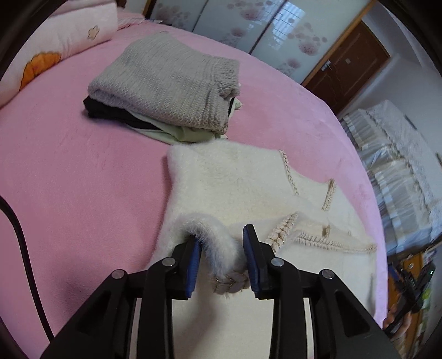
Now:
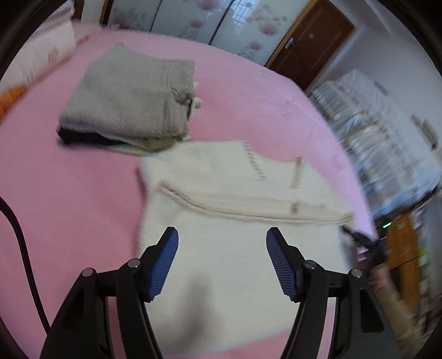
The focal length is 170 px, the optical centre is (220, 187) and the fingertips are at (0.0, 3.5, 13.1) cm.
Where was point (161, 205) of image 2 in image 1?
[189, 200]
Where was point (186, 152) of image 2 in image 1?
[222, 150]
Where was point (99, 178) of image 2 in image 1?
[120, 158]
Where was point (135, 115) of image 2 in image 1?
[173, 99]
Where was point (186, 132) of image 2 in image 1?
[225, 129]
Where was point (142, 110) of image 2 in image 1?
[182, 96]
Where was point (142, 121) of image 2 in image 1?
[179, 107]
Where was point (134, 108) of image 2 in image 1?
[173, 92]
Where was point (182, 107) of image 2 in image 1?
[224, 102]
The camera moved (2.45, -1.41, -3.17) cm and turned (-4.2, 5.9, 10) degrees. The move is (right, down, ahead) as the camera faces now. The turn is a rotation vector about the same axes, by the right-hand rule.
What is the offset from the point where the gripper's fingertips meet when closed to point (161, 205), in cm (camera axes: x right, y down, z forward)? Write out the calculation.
Match in image 1: (189, 200)
Lens distortion: too large to triangulate
Depth ≈ 23.0 cm
Right of the camera ≈ -8.2 cm
Down from the camera ≈ 2.5 cm
Offset = (right, down, depth) - fingertips = (-8.2, 2.5, 23.0) - (0.0, 3.5, 13.1) = (-8.2, -1.0, 9.9) cm
Between the fingers? no
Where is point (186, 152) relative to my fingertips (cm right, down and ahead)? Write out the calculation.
Match in image 1: (222, 150)
Lens distortion: too large to triangulate
Depth ≈ 29.0 cm
Right of the camera ≈ -5.9 cm
Down from the camera ≈ -6.2 cm
Offset = (right, down, depth) - fingertips = (-5.9, -6.2, 29.0) - (0.0, 3.5, 13.1) = (-5.9, -9.7, 15.9) cm
Between the fingers? no
